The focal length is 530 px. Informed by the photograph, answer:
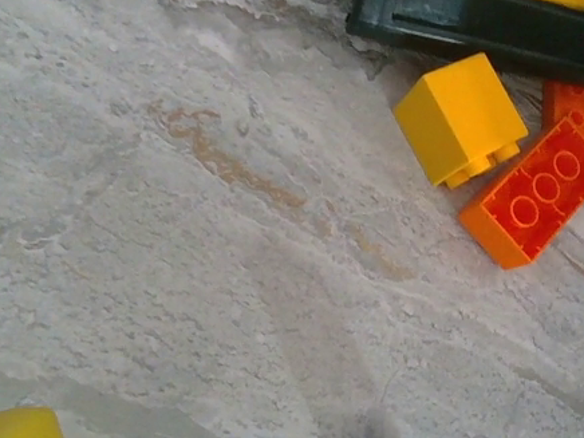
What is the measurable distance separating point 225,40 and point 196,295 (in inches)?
4.21

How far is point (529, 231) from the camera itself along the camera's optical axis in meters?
0.21

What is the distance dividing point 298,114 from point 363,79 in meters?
0.04

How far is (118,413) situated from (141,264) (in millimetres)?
52

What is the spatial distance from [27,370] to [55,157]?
7.6 centimetres

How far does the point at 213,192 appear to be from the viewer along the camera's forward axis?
206mm

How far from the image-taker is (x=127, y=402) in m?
0.18

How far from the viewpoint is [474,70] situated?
0.683 feet

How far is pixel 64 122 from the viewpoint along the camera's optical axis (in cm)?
20.1

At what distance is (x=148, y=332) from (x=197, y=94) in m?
0.10

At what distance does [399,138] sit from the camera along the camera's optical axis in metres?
0.23

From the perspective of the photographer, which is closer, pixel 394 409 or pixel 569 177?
pixel 394 409

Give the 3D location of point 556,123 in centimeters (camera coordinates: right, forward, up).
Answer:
(11.4, 22.1, 4.1)

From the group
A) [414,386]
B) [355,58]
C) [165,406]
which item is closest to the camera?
[165,406]

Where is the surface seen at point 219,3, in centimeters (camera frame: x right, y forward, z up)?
(-3.1, 22.8, 9.1)

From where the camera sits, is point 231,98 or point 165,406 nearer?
point 165,406

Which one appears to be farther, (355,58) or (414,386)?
(355,58)

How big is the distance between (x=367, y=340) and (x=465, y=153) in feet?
0.27

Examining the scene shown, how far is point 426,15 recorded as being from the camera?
0.21 meters

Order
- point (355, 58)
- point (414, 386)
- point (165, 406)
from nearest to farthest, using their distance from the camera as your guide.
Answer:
point (165, 406) → point (414, 386) → point (355, 58)

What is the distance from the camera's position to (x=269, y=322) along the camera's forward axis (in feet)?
0.65

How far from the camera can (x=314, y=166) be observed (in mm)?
218

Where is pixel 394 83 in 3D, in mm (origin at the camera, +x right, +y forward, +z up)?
(46, 236, 61)
